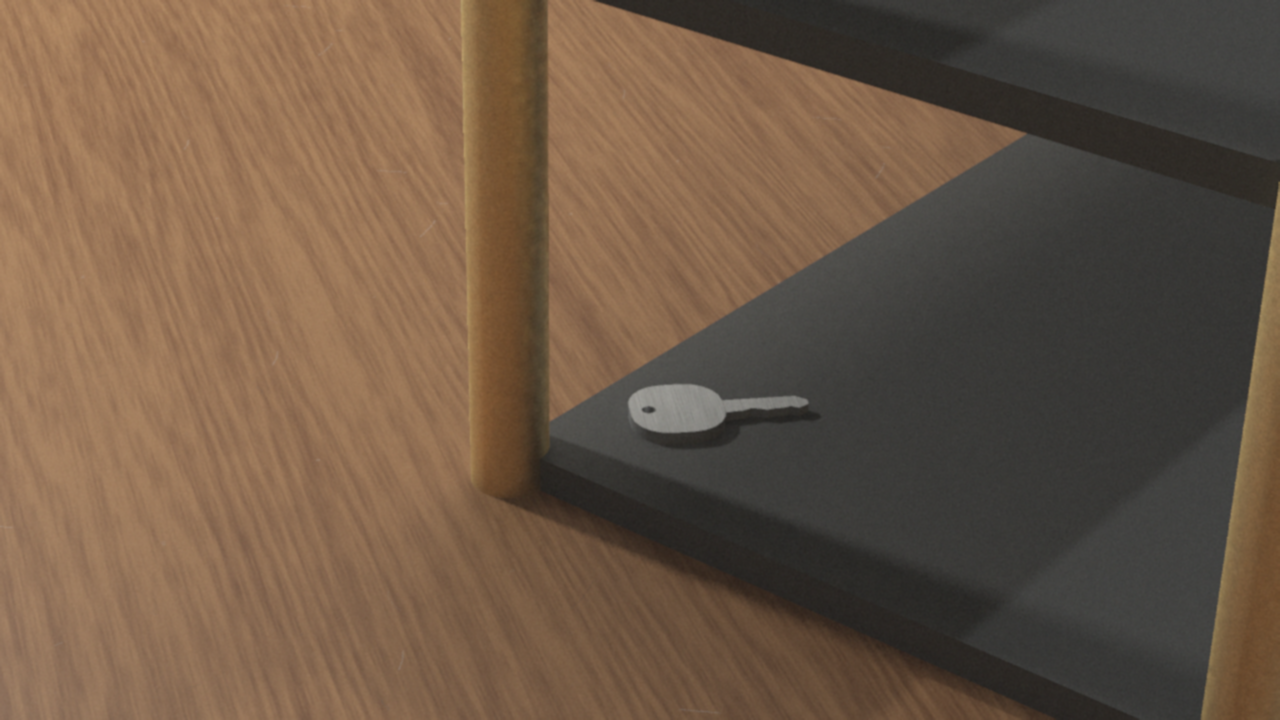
> Tell me the distance between the camera and pixel (631, 279). In meters, please.
0.82
> how far between the key @ (698, 412) and pixel (276, 714)
In meters, please.
0.16
> whats closer to the camera pixel (989, 349) or pixel (1113, 609)
pixel (1113, 609)
> From where this photo was taken, how far away is pixel (850, 492) (meters)?
0.69
